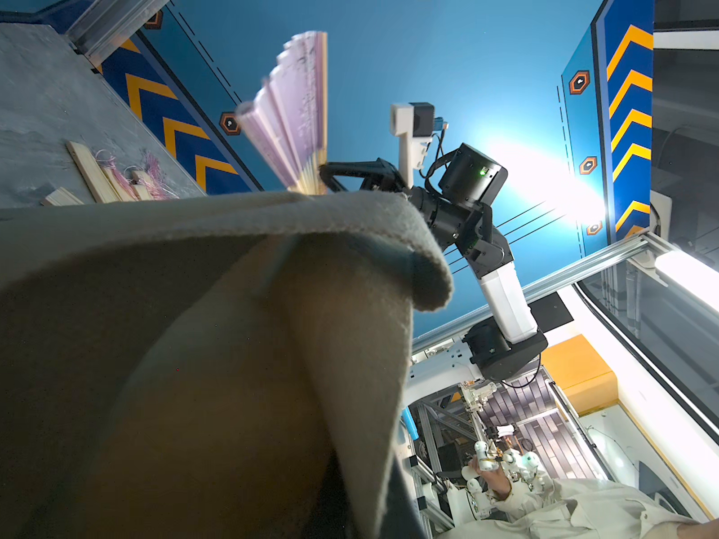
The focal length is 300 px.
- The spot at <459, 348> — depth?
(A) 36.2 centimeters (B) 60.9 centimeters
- B
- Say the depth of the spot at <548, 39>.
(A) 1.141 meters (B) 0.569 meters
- B
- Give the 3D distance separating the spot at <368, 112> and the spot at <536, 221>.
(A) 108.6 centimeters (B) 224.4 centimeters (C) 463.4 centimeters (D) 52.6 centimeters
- D
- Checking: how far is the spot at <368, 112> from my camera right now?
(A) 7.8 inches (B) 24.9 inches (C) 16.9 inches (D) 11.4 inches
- B
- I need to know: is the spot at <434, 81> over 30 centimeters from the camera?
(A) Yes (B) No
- A
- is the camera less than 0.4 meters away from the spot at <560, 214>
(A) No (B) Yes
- A
